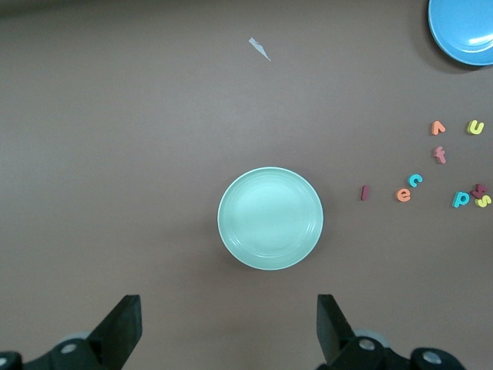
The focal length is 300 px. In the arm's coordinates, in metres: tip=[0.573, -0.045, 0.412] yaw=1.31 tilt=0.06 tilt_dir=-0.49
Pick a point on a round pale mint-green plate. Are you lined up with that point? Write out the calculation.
Round pale mint-green plate: pixel (271, 212)
Going straight down, the gripper lands at: (246, 190)
Offset right in the image ≈ 0.048 m
Offset up in the image ≈ -0.044 m
Image right, in the arm's axes = (cos(yaw), sin(yaw)) = (cos(1.31), sin(1.31)) = (0.258, 0.966)
Image up, in the arm's axes = (-sin(yaw), cos(yaw)) = (-0.966, 0.258)
Move = offset right × image right + offset up × image up = 0.048 × (0.258, 0.966) + (-0.044) × (-0.966, 0.258) = (0.055, 0.035) m
New position = tip + move = (0.573, -0.045) + (0.055, 0.035) = (0.628, -0.010) m
Distance to move = √(0.055² + 0.035²) = 0.065 m
Lined up (within 0.02 m)? 0.065 ≥ 0.02, so no
